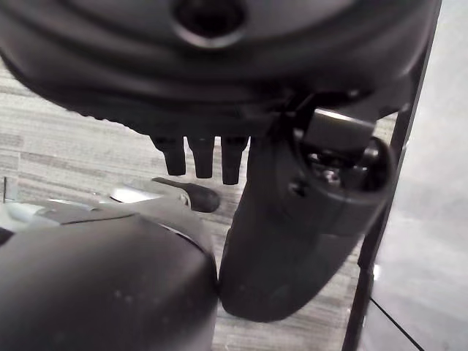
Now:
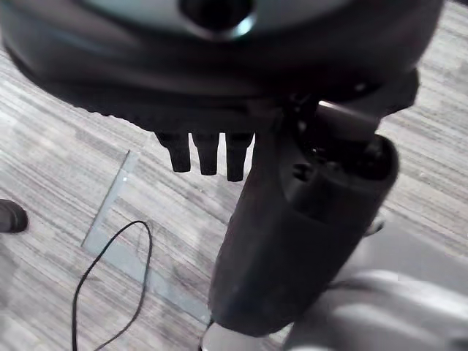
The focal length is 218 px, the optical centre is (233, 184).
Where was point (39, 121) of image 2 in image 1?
hidden
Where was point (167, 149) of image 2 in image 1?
moved
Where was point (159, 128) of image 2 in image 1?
on the gripper
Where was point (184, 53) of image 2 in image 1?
on the gripper
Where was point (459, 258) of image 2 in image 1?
out of view
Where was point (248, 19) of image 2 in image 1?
moved
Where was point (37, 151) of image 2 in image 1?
hidden
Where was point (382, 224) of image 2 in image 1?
hidden
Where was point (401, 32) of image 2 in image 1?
on the gripper
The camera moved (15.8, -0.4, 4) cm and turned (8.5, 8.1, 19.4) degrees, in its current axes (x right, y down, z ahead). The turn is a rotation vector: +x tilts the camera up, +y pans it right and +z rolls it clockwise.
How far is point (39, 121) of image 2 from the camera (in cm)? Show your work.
Match in image 1: hidden, so can't triangulate
Estimated depth ≈ 58.1 cm
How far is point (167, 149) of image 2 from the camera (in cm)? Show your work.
Match in image 1: it moved, so can't triangulate
Estimated depth ≈ 5.3 cm
